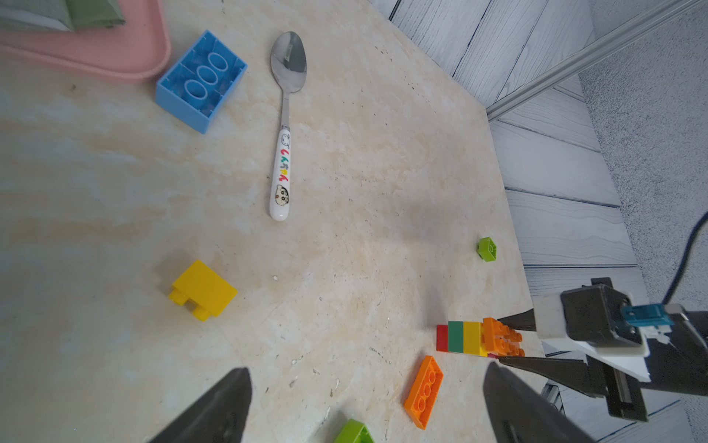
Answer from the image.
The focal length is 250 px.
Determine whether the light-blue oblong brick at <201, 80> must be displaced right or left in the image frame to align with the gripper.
right
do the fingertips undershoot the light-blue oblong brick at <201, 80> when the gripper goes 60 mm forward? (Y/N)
Y
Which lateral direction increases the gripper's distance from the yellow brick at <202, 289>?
right
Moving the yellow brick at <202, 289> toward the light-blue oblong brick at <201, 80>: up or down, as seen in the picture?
up
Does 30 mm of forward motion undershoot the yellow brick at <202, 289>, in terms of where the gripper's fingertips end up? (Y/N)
Y
